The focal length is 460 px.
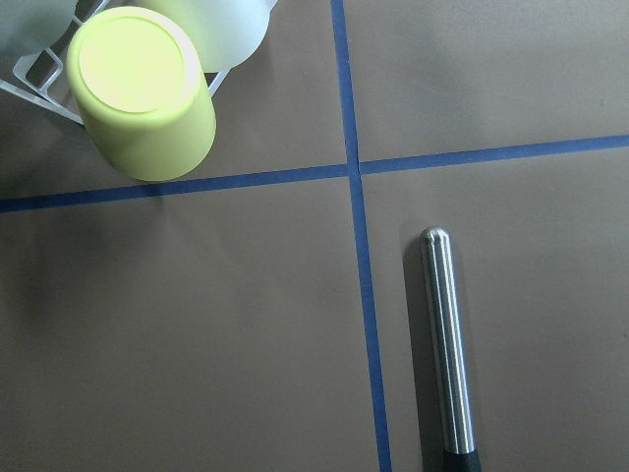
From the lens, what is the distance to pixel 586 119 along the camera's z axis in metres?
0.367

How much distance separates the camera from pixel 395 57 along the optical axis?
361mm

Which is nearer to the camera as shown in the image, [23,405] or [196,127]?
[196,127]

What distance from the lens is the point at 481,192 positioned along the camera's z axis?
36.6 cm

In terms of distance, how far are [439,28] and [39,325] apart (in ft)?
1.291

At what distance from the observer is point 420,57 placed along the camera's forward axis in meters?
0.362

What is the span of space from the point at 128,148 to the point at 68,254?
0.570ft

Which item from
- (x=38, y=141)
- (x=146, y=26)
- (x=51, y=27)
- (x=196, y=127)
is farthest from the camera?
(x=38, y=141)

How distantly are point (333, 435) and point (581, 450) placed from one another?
204 mm

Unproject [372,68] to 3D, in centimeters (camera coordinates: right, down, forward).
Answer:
(4.6, -13.5, 36.1)

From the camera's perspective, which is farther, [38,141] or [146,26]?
[38,141]

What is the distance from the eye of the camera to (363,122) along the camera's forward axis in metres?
0.362

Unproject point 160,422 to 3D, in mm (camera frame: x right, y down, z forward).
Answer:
(-122, 146, 363)

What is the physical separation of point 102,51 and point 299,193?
7.35 inches

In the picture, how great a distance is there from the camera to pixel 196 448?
364 millimetres

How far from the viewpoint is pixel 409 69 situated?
36.2 cm

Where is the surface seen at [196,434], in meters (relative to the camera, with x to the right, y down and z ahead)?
(-0.095, 0.156, 0.364)

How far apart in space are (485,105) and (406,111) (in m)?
0.063

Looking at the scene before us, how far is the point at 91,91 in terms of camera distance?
199 mm

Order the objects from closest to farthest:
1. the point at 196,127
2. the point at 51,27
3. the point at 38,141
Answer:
the point at 196,127 < the point at 51,27 < the point at 38,141

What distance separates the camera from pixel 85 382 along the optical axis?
1.183ft

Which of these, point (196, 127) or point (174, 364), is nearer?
point (196, 127)

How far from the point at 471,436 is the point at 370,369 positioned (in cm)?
9.1
